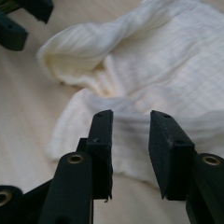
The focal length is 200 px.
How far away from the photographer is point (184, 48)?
8.45 inches

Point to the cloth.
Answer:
(212, 93)

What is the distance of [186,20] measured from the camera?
241 mm

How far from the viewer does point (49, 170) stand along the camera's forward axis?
0.161m

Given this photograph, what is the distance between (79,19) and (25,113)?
151 millimetres

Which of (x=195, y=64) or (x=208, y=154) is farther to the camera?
(x=195, y=64)

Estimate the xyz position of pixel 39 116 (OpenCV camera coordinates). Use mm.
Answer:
(-68, 4, 191)

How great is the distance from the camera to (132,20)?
23.3 centimetres

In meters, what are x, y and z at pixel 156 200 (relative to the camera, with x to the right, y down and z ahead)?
(0.030, 0.061, 0.140)

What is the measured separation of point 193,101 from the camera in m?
0.179

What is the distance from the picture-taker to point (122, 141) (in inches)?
6.47

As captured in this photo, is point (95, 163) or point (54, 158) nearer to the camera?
point (95, 163)

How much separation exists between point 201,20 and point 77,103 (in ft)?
0.584

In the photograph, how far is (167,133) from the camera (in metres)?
0.078

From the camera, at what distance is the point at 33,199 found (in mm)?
60

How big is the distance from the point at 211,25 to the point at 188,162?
0.216m

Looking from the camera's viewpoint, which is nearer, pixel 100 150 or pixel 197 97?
pixel 100 150

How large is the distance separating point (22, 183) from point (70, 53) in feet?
0.402
